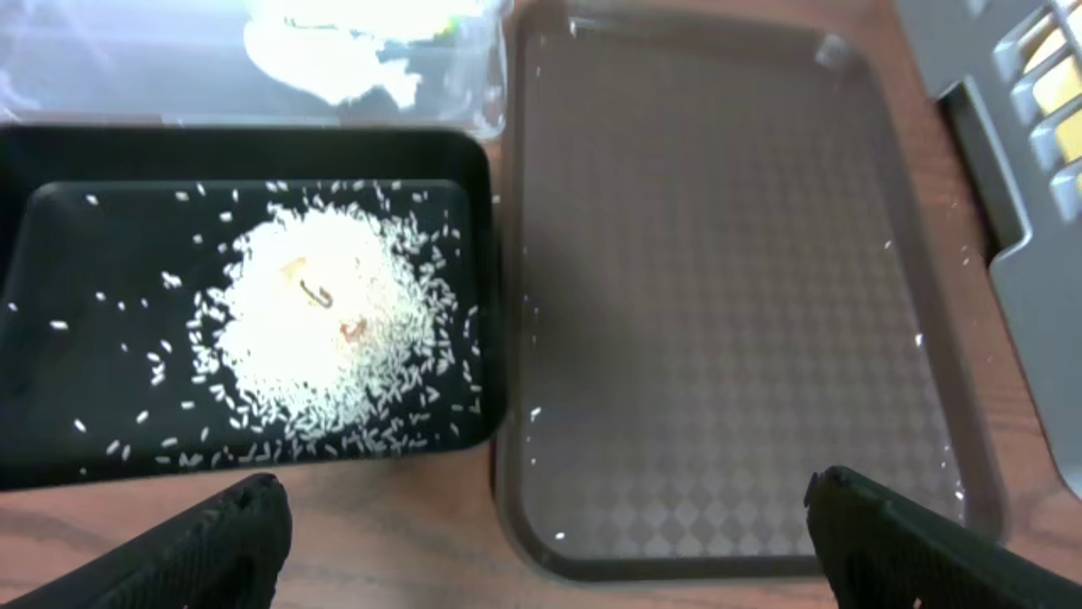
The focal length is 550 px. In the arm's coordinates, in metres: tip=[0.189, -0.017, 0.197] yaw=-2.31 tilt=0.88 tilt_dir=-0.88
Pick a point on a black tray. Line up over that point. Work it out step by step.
Black tray: pixel (85, 247)
Going straight down, the gripper lands at: (473, 528)
Gap right in the image ≈ -0.225 m
Gap up in the image ≈ 0.141 m
Image right, in the arm's axes = (cos(yaw), sin(yaw)) = (cos(-2.31), sin(-2.31)) = (-0.674, -0.739)
Image up, in the arm's axes = (-sin(yaw), cos(yaw)) = (0.739, -0.674)
Move = gap right · image right + gap up · image up = -0.225 · (-0.674, -0.739) + 0.141 · (0.739, -0.674) = (0.256, 0.071) m
Goal = tip + move = (0.189, -0.017) + (0.256, 0.071) = (0.445, 0.054) m
Length of the move = √(0.256² + 0.071²) = 0.266 m
Lined up to begin with (within 0.02 m)? 0.266 ≥ 0.02, so no
